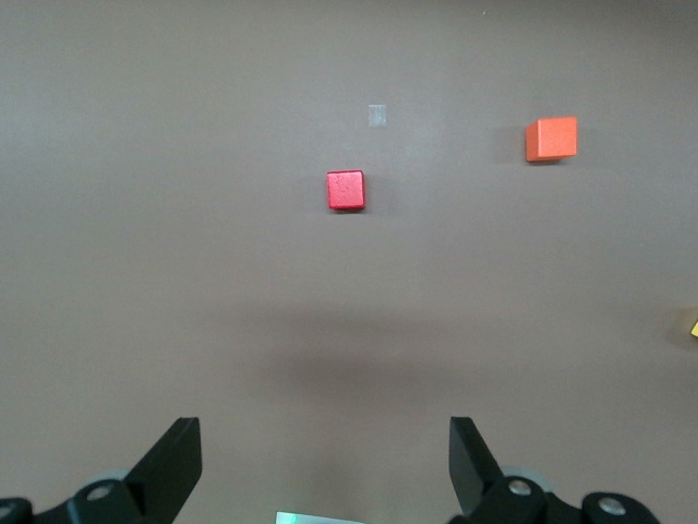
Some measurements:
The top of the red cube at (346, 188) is 4.7cm above the table.
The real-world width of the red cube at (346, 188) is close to 4.7cm.
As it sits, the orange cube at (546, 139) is 4.8cm tall.
